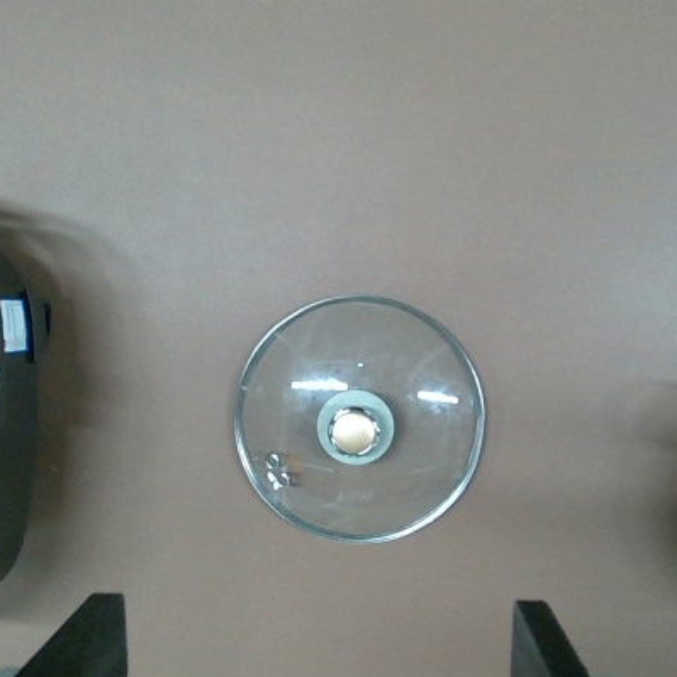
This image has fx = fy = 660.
Q1. Relative to my gripper, is the lid at (362,401) on the left or the right?
A1. The lid at (362,401)? right.

Q2. To aim at the lid at (362,401), must I shift up or down in what my camera sees?
A2. In the picture, up.

Q3. Suppose you drive the end effector forward by 280 millimetres. Would you still come up short of the lid at (362,401)?
A3. Yes.

